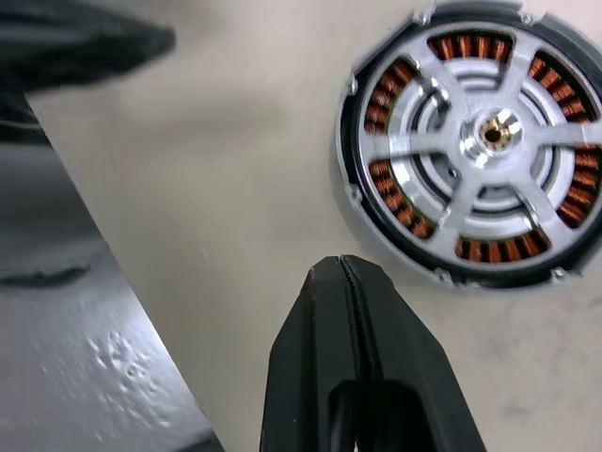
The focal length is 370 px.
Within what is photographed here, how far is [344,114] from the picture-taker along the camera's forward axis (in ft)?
0.50

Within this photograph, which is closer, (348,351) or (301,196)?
(348,351)

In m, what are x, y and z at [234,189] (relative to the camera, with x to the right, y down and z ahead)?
(-0.027, -0.016, 0.162)

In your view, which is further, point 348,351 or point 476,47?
point 476,47

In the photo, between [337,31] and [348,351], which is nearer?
[348,351]

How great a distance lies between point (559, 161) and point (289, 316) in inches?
4.96

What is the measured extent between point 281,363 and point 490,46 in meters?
0.14

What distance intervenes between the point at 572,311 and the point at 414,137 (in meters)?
0.09

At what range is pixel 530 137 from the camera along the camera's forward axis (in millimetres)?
137

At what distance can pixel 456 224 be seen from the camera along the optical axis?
138 mm

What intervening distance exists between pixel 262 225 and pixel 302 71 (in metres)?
0.07

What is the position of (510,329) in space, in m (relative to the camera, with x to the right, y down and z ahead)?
(0.083, 0.040, 0.146)

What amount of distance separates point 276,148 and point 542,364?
0.455 feet

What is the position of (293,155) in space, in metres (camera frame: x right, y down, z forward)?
(-0.002, -0.031, 0.164)

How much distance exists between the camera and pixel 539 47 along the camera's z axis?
13.7 centimetres

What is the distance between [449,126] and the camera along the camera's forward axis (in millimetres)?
140

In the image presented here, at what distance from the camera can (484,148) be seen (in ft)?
0.45

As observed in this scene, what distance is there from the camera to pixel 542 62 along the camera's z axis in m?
0.14

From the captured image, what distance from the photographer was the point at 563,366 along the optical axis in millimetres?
146

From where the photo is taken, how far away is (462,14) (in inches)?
5.71

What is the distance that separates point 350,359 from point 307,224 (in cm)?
9.8
